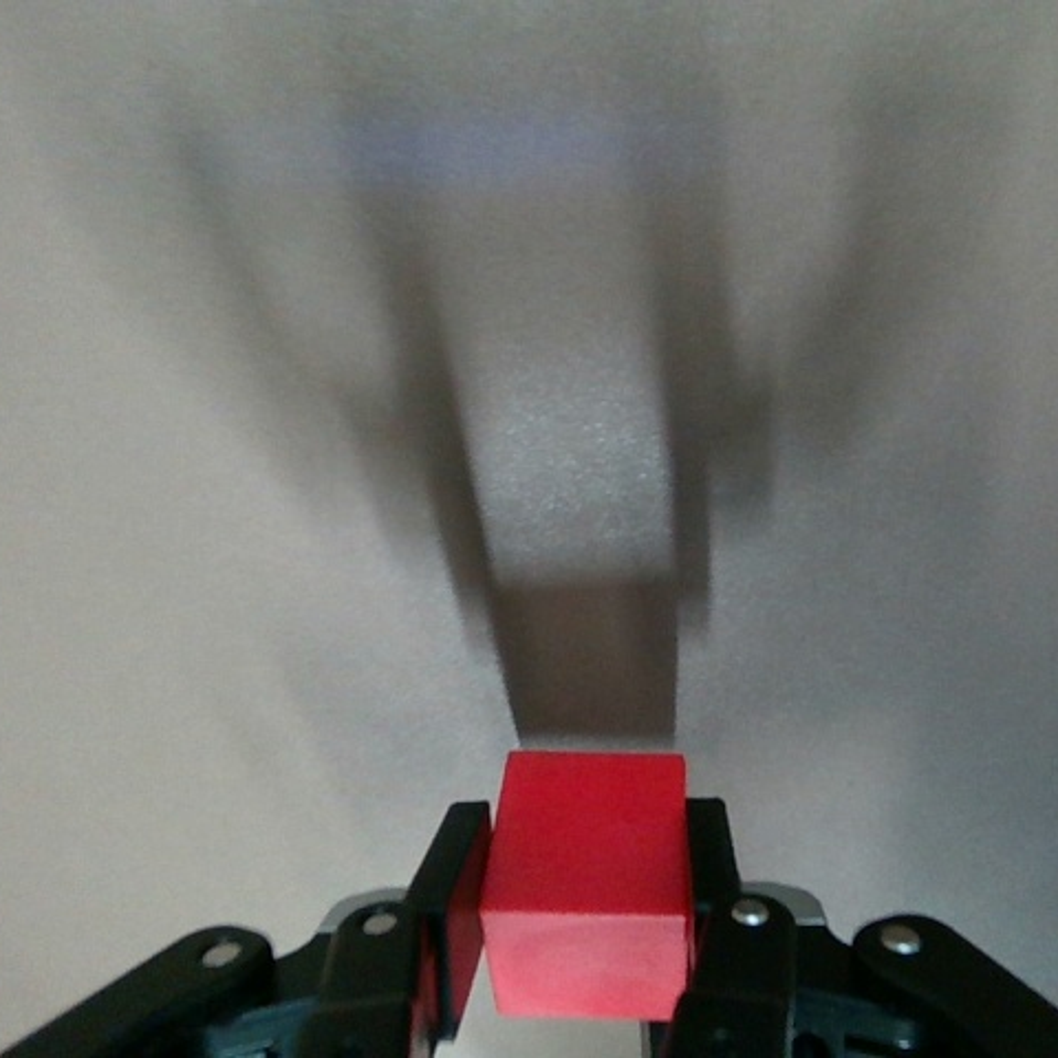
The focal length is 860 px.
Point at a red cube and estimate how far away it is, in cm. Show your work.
Location: (585, 902)
Edge pixels: (585, 1016), (590, 754)
Apparent size = √((590 - 585)² + (1016 - 754)²) = 262 px
Physical size ≈ 4.4 cm
Distance = focal length × physical size / apparent size = 860 × 4.4 / 262 = 14.4 cm
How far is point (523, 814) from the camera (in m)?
0.151
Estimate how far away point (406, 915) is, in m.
0.117
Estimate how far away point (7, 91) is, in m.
0.120
